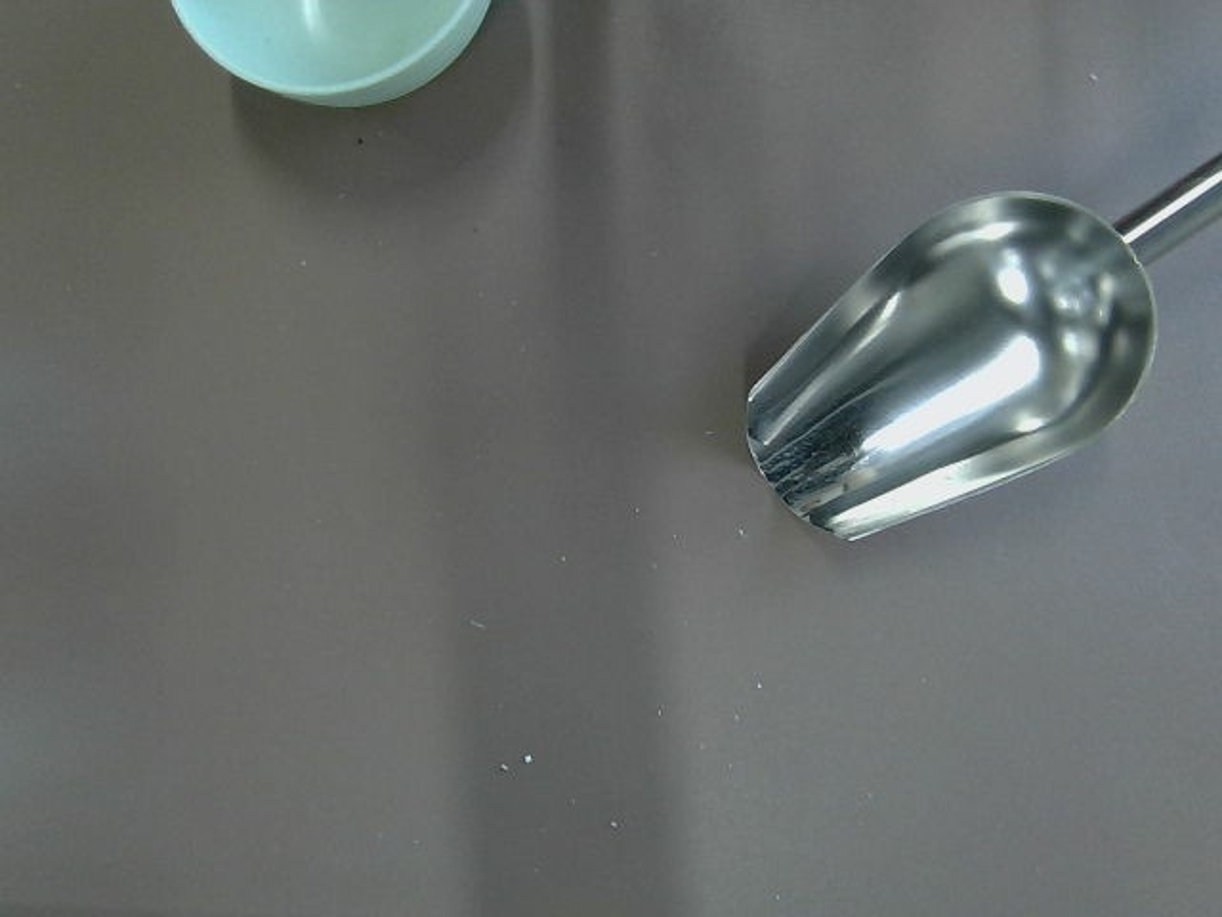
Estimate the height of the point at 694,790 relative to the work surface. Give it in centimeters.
It's 0.0 cm up.

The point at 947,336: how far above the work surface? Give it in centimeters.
Its height is 2.7 cm.

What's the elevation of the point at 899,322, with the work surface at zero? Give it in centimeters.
Its height is 2.7 cm.

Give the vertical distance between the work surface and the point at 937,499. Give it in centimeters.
It's 1.7 cm up.

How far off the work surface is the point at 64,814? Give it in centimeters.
It's 0.0 cm up.

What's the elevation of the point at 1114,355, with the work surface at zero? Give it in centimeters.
Its height is 2.9 cm.

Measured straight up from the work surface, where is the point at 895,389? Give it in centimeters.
Its height is 2.3 cm.

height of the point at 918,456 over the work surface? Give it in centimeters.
Its height is 2.0 cm.

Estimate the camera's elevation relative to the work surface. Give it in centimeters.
The camera is at 36.5 cm.

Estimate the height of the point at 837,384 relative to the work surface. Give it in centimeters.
Its height is 2.2 cm.

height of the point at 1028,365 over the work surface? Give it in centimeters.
It's 2.6 cm up.

